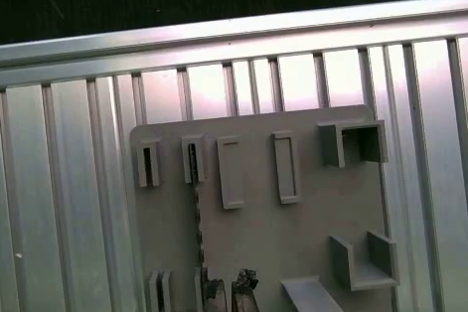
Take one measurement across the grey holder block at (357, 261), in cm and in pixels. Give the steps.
Physical span ~ 4.9 cm
Opposite edges: (332, 264), (395, 257)
Span in pixels = sqrt((395 - 332)**2 + (264 - 257)**2) = 63 px
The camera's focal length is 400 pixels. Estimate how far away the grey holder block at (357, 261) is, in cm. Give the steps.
Depth = focal length * physical span / span in pixels = 400 * 4.9 / 63 = 31.1 cm
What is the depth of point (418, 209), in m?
0.341
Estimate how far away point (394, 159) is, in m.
0.342
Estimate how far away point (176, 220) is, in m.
0.333
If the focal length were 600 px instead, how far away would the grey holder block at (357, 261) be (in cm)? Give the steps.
Depth = focal length * physical span / span in pixels = 600 * 4.9 / 63 = 46.7 cm
